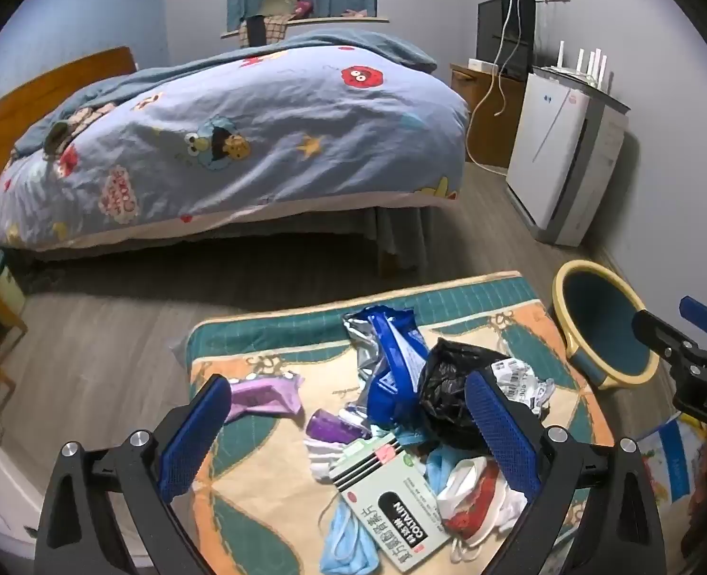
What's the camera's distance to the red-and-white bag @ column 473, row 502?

17.7 cm.

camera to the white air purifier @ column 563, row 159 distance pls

67.2 cm.

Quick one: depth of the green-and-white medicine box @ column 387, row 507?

19.5 cm.

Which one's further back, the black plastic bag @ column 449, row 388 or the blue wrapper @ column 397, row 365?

The blue wrapper.

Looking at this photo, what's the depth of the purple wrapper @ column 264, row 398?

29.0 cm.

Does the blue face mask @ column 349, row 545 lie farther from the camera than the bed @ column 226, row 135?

No.

